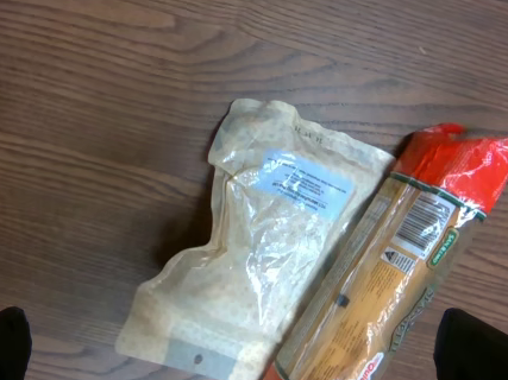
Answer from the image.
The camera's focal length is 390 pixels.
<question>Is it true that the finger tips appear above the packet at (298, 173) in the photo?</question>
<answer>No.</answer>
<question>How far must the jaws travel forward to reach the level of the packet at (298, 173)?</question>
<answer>19.3 centimeters.</answer>
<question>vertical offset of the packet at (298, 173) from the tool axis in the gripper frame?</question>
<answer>Down 3.9 centimeters.</answer>
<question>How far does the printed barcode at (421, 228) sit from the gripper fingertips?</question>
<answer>22.4 centimeters.</answer>
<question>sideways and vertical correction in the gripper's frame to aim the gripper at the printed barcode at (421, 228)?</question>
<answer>Right 13.8 centimeters and down 6.8 centimeters.</answer>
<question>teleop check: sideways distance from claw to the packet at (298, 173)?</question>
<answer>Right 5.3 centimeters.</answer>
